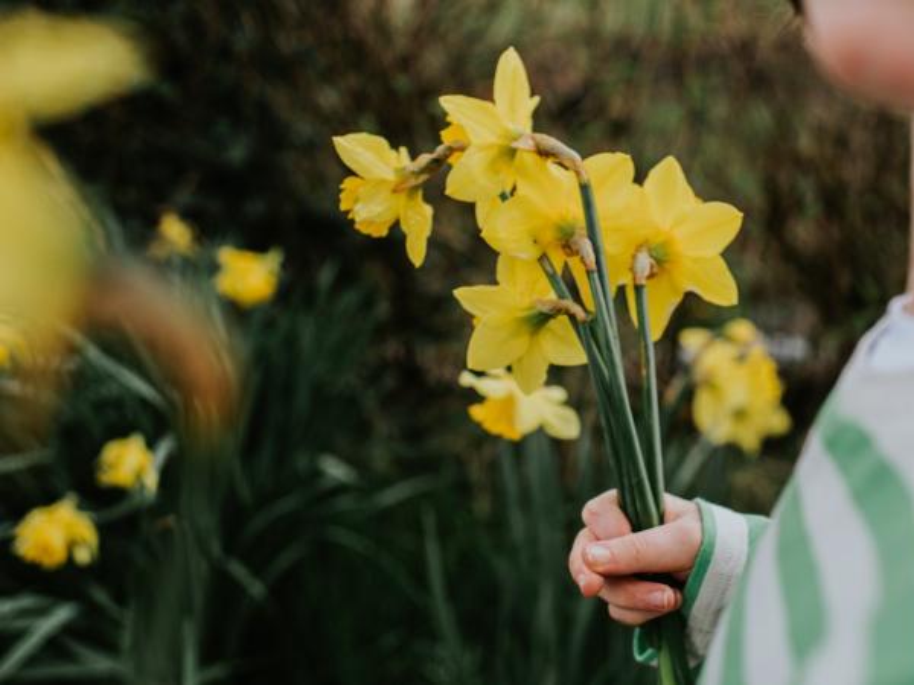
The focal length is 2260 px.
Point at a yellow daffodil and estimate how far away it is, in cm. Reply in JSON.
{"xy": [677, 244], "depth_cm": 98.1}
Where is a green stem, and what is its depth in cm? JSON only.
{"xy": [617, 373], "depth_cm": 93.5}
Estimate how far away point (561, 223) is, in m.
0.954
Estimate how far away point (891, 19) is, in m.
0.750
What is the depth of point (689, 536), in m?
1.016
